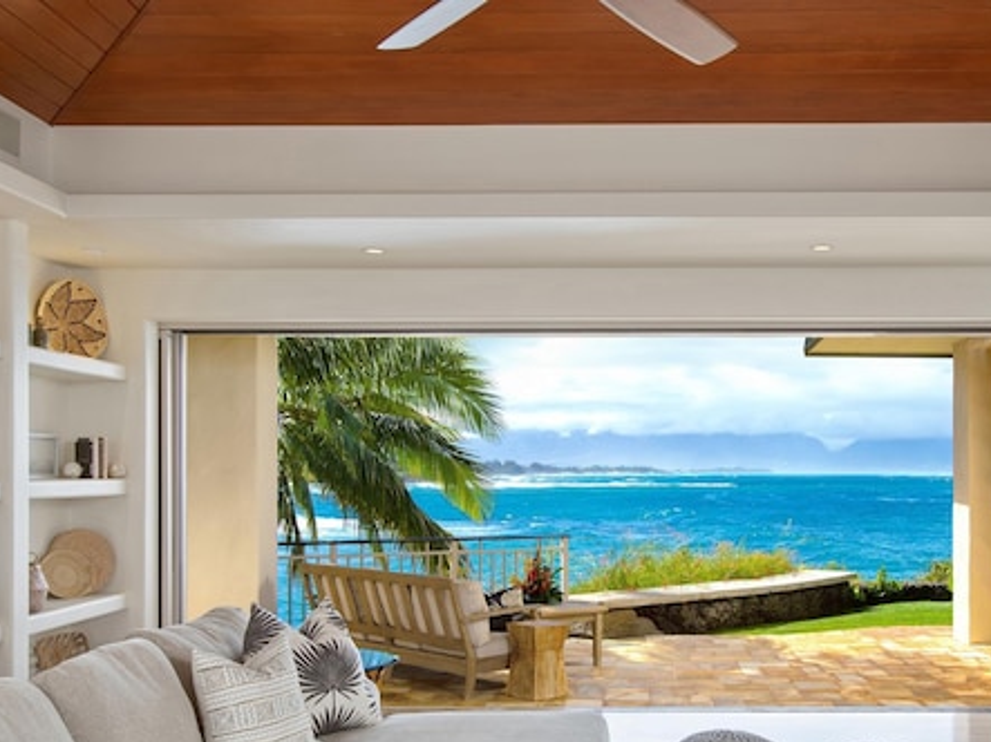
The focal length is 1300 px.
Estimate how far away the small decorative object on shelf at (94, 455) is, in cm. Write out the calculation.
Opposite edges: (77, 465), (120, 465)
Actual size ≈ 20.9 cm
Size in pixels = 120 − 77 = 43 px
Distance from the camera = focal length × actual size ÷ size in pixels = 1300 × 20.9 ÷ 43 = 631.9 cm
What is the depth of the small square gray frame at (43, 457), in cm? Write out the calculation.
Opposite edges: (44, 432), (44, 477)
Actual size ≈ 22.5 cm
Size in pixels = 477 − 432 = 45 px
Distance from the camera = focal length × actual size ÷ size in pixels = 1300 × 22.5 ÷ 45 = 650.0 cm
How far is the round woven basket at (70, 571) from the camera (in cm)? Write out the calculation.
Opposite edges: (40, 567), (93, 567)
Actual size ≈ 26.3 cm
Size in pixels = 93 − 40 = 53 px
Distance from the camera = focal length × actual size ÷ size in pixels = 1300 × 26.3 ÷ 53 = 645.1 cm
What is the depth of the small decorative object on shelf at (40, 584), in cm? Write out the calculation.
Opposite edges: (37, 555), (37, 613)
Actual size ≈ 26.0 cm
Size in pixels = 613 − 555 = 58 px
Distance from the camera = focal length × actual size ÷ size in pixels = 1300 × 26.0 ÷ 58 = 582.8 cm
